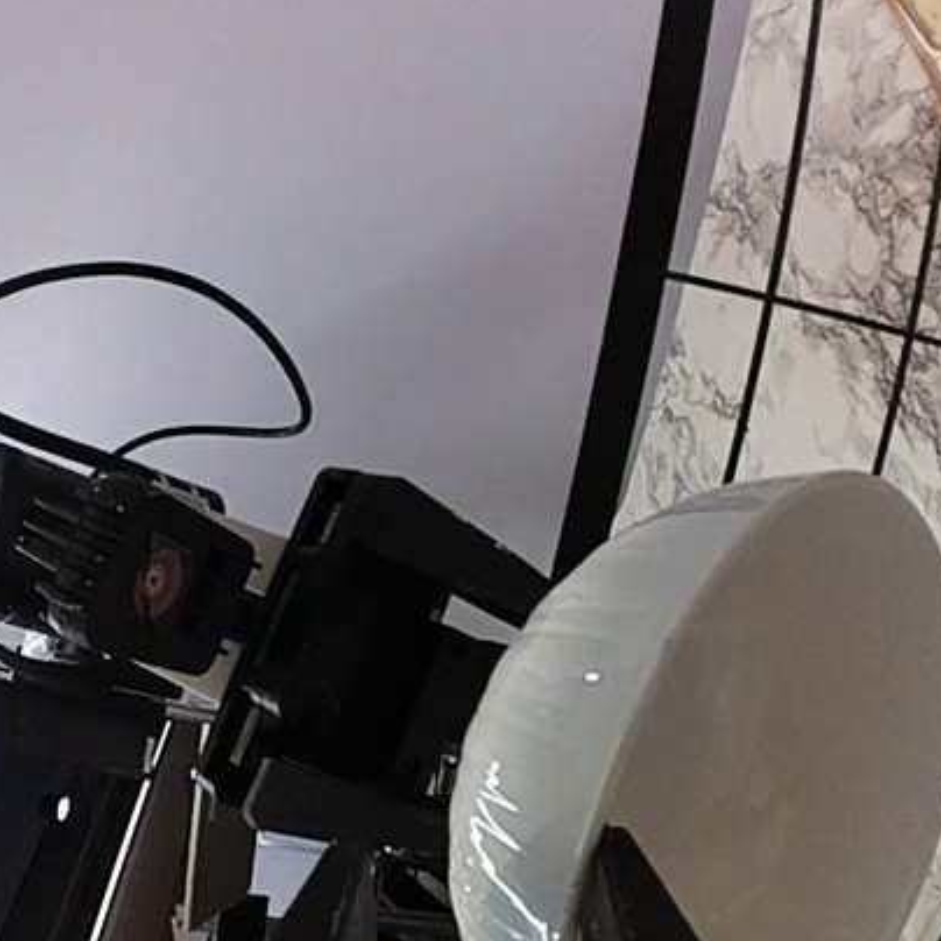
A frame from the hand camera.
The gripper should point straight at the small white ribbed bowl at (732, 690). How far must it move in each in-plane direction? 3.8cm right, 1.1cm up.
Along the approach direction, how far must the gripper still advance to reach the small white ribbed bowl? 2.1cm.
